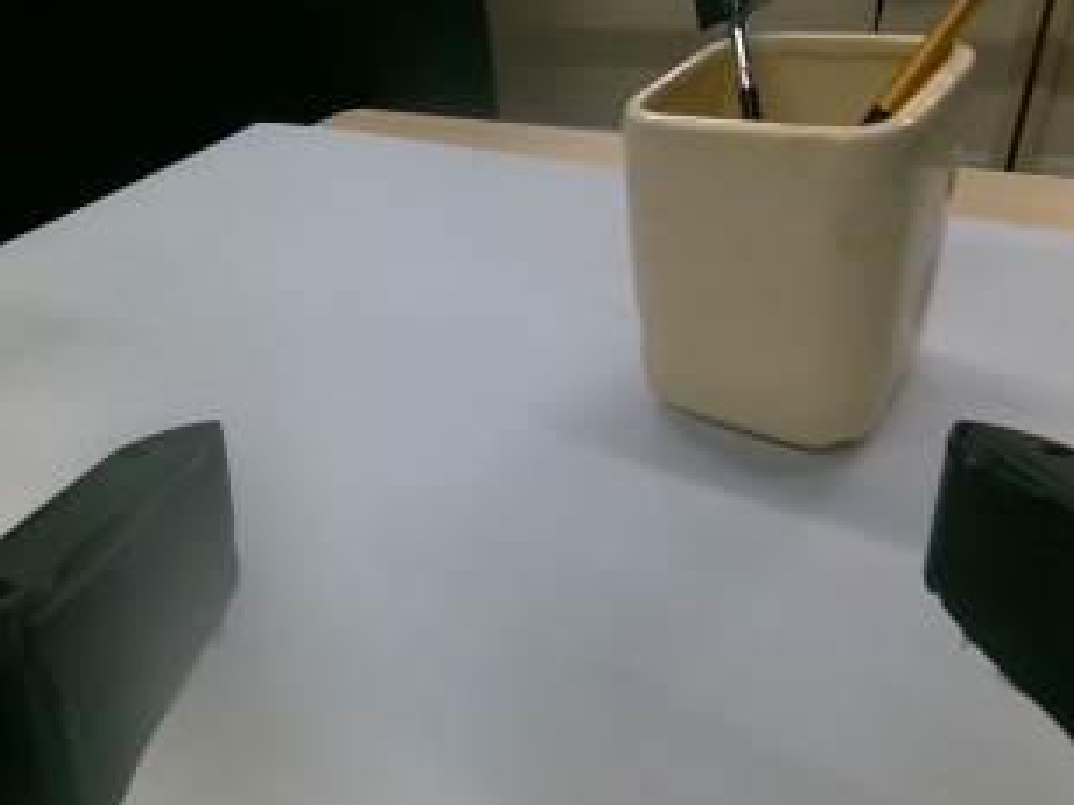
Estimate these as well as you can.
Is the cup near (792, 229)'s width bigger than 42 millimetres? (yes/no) yes
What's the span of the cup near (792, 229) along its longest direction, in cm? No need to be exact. 13
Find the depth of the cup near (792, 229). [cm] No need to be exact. 20
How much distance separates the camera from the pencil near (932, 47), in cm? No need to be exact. 22
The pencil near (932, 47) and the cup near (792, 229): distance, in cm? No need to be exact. 7
